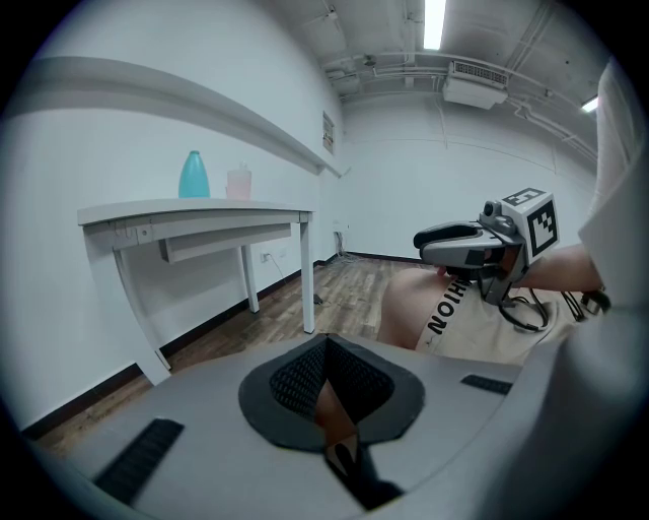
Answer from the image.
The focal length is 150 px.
Q1. So how far away from us is the surface at (351, 280) in this picture, in centimeters? Answer in JSON.
A1. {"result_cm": 181}

Q2. Could you estimate how far the surface at (343, 176) is from the camera, in centimeters? Answer in JSON.
A2. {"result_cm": 253}

Q3. Tell me the distance from the viewpoint to the surface at (367, 318). [centimeters] Answer in JSON.
A3. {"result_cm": 111}

